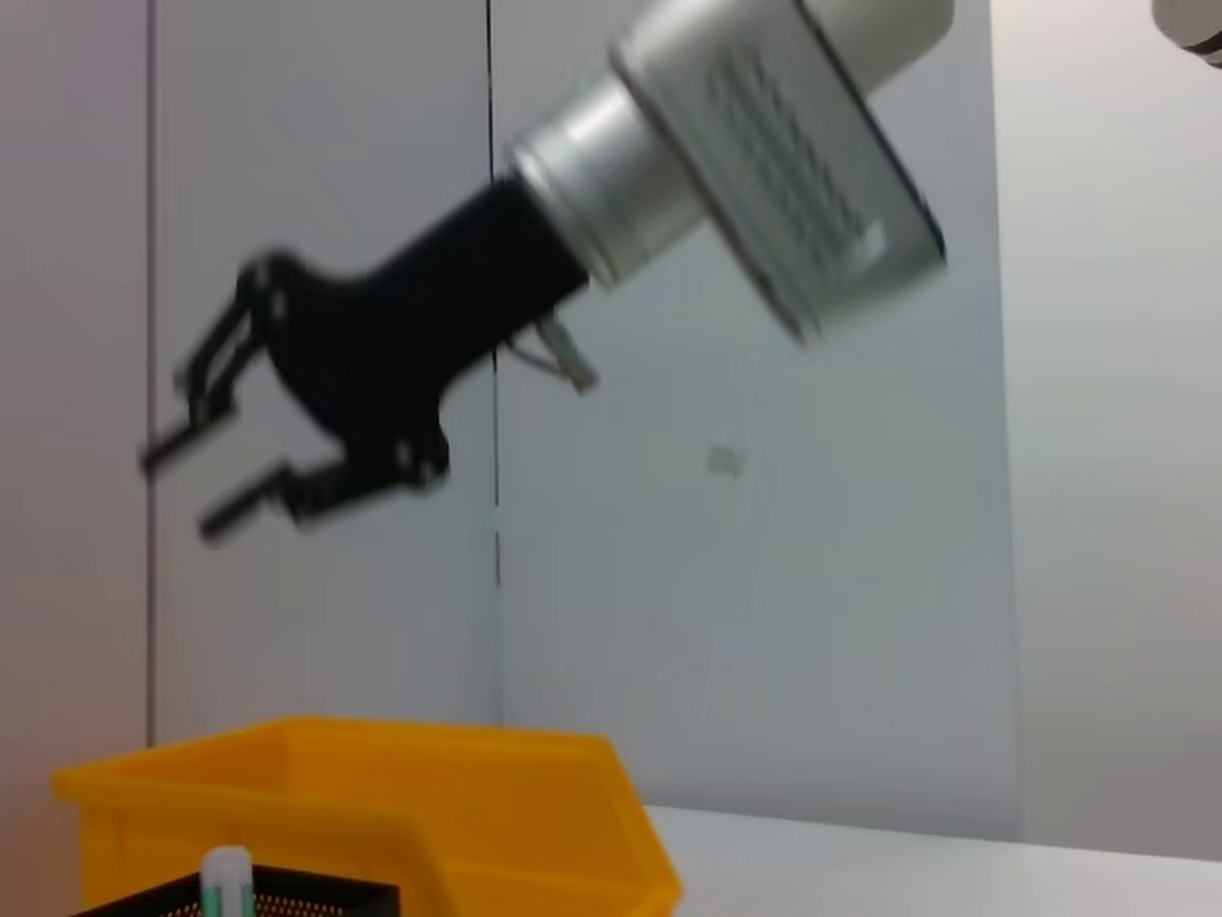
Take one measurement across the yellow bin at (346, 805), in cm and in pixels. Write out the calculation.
Physical span ≈ 23.2 cm
Opposite edges: (78, 809), (654, 826)
Span in the image = sqrt((654 - 78)^2 + (826 - 809)^2) = 576 px
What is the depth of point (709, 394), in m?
0.89
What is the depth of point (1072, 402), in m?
1.46
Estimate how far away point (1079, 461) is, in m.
1.46
